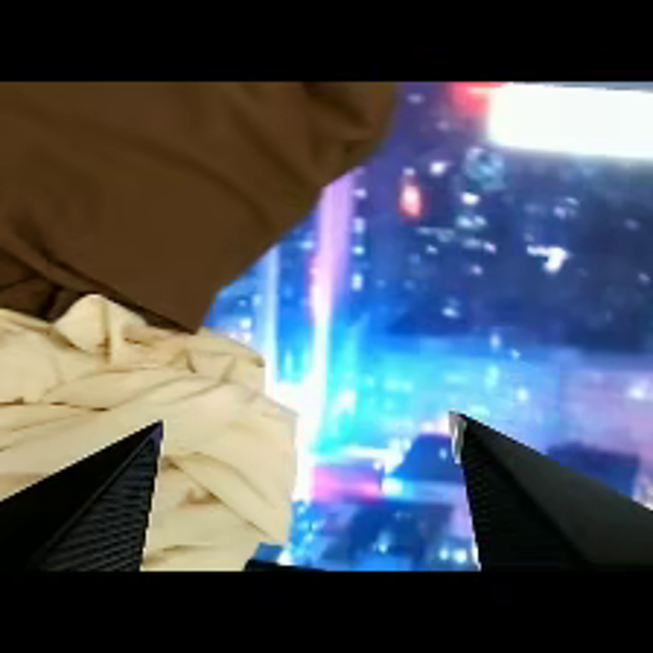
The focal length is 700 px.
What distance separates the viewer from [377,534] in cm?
42.6

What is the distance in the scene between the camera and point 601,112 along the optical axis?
384 millimetres

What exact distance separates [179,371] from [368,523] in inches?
5.78

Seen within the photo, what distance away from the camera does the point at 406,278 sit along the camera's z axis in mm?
405

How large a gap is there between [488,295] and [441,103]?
0.366 feet

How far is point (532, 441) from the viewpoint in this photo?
1.346 ft

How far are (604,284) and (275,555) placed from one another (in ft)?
0.833

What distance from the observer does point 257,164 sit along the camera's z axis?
401 millimetres

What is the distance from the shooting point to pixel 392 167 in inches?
15.68

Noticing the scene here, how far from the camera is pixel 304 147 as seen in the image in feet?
1.307

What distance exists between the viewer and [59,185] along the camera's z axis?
1.342 ft

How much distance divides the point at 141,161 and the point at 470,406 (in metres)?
0.239

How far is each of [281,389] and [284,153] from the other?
0.138m

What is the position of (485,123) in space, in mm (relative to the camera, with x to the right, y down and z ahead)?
(101, -120, 391)

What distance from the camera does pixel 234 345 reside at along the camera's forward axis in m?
0.416

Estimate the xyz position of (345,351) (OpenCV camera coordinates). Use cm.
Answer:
(2.4, 0.8, 41.3)

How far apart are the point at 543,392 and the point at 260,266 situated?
7.09 inches

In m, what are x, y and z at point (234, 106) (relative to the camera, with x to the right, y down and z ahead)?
(-0.040, -0.132, 0.398)
